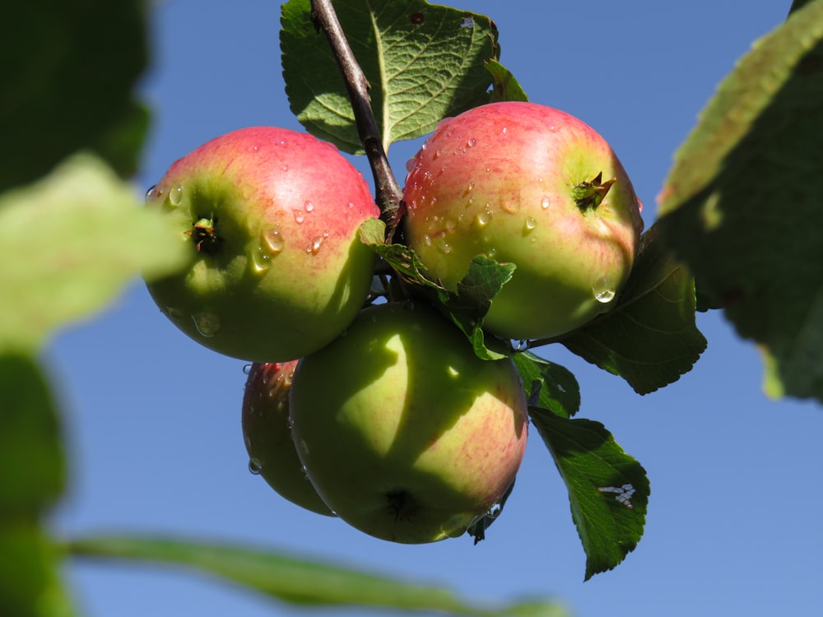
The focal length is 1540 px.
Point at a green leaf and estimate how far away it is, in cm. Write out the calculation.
Location: (646, 324)
Endpoints: (625, 378), (672, 257)
Size in pixels = sqrt((672 - 625)^2 + (378 - 257)^2) = 130 px
True size: about 3.9 cm
Distance from the camera = focal length * true size / size in pixels = 1540 * 3.9 / 130 = 46.2 cm
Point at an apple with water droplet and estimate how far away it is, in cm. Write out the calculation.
Location: (525, 214)
Endpoints: (434, 132), (616, 294)
Size in pixels = sqrt((616 - 434)^2 + (294 - 132)^2) = 244 px
True size: about 6.6 cm
Distance from the camera = focal length * true size / size in pixels = 1540 * 6.6 / 244 = 41.7 cm
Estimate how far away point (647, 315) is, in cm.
46.1
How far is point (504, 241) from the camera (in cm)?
40.7
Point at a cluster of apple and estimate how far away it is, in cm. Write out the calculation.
Location: (393, 358)
Endpoints: (245, 391), (628, 181)
Size in pixels = sqrt((628 - 245)^2 + (391 - 181)^2) = 437 px
True size: about 11.8 cm
Distance from the camera = focal length * true size / size in pixels = 1540 * 11.8 / 437 = 41.6 cm
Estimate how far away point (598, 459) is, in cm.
47.2
